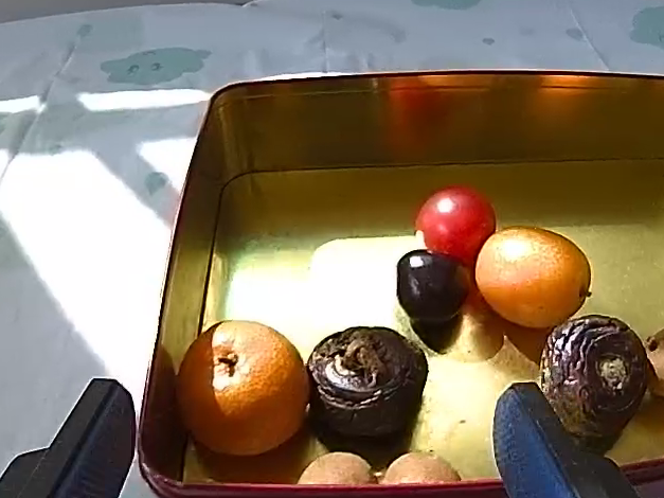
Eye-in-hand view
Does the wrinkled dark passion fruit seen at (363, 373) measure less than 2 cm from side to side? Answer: No.
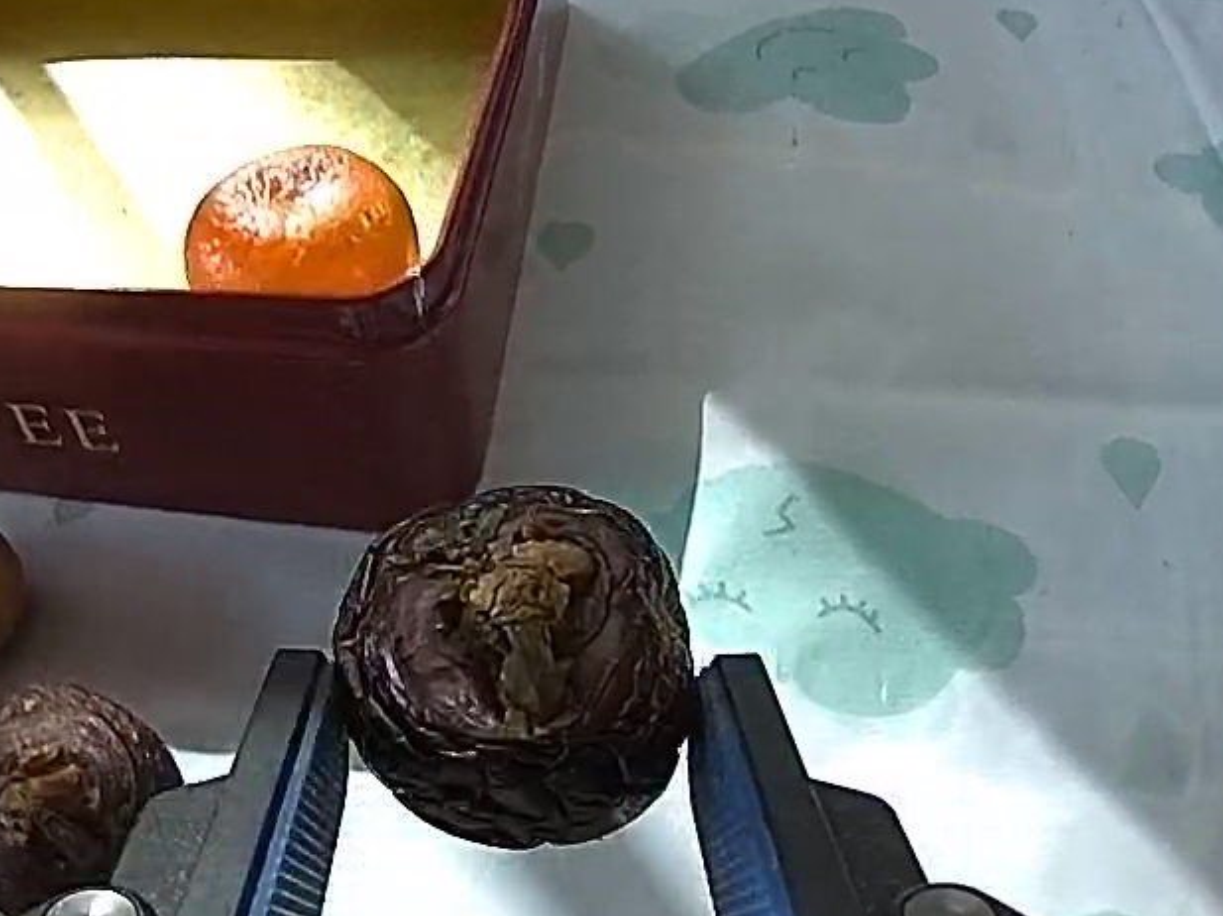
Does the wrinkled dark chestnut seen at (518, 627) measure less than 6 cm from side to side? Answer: Yes.
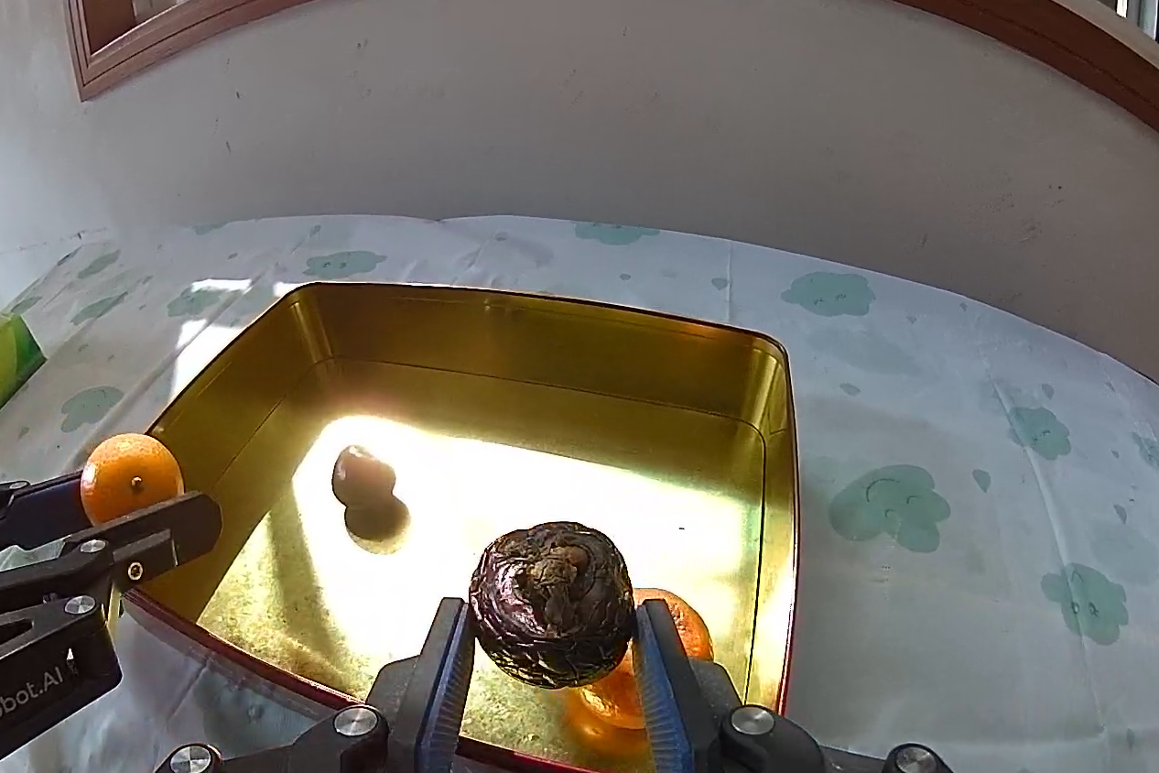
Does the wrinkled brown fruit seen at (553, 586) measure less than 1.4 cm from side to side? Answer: No.
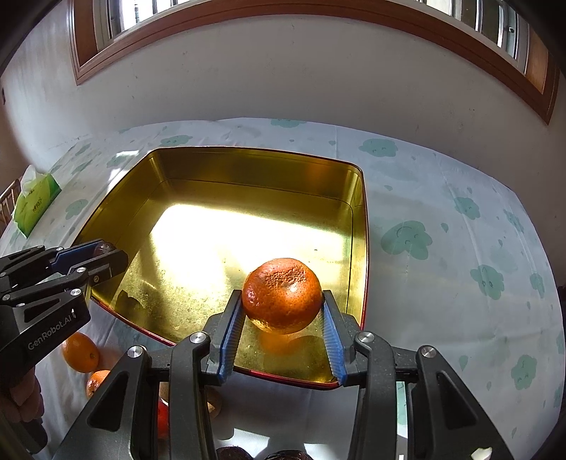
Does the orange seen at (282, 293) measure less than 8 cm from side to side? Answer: Yes.
